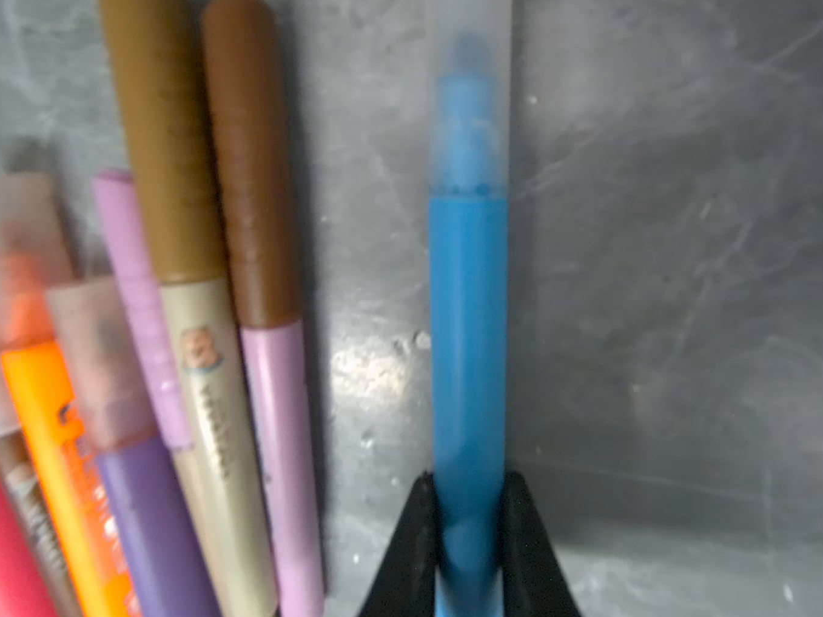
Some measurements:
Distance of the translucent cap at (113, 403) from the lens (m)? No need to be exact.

about 0.09 metres

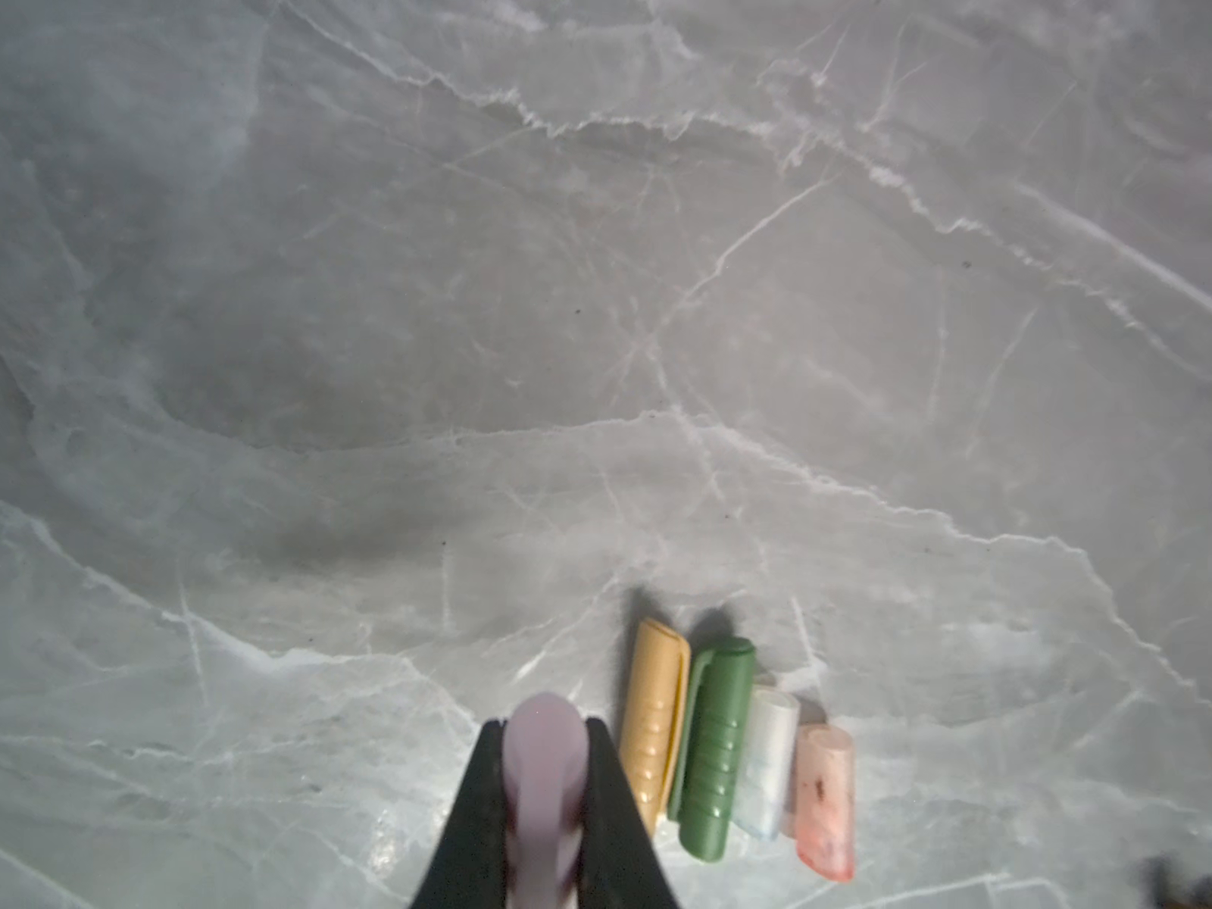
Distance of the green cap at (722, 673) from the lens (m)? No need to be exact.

about 0.14 metres

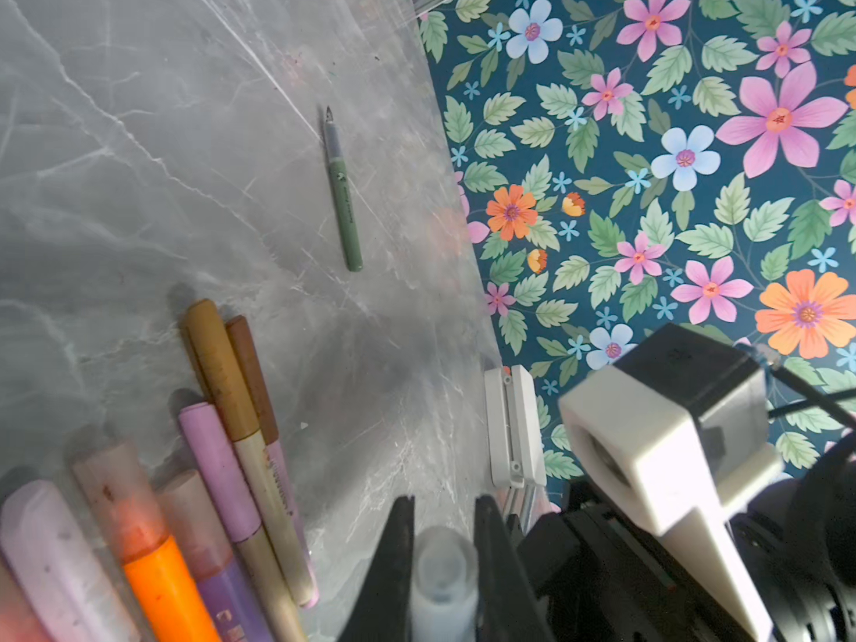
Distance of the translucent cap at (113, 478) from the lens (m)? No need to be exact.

about 0.13 metres

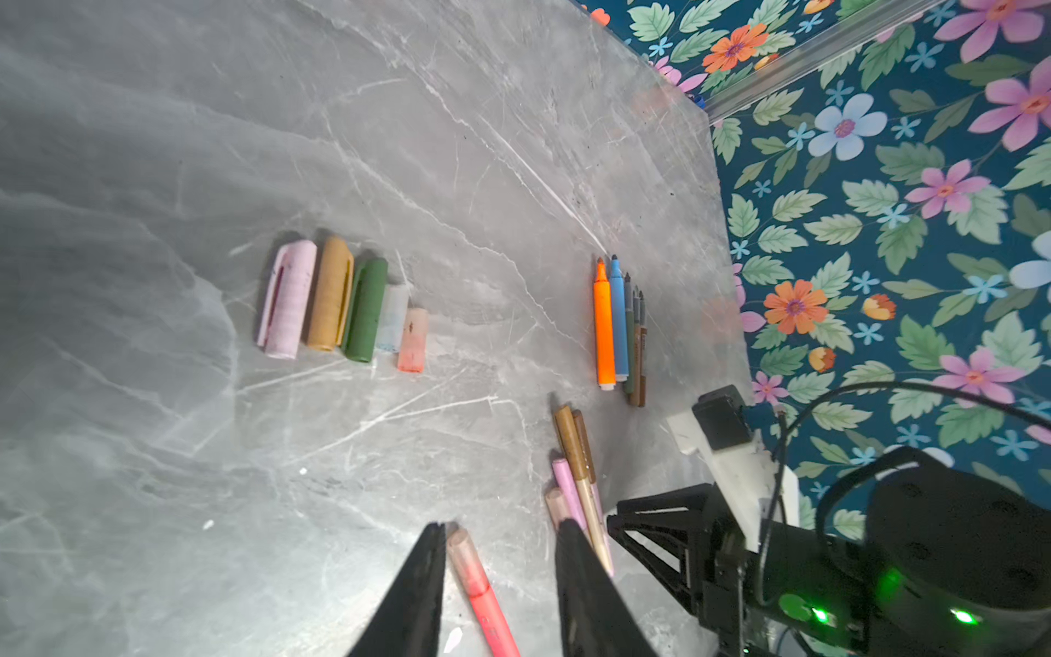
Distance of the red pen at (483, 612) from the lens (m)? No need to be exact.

about 0.23 metres

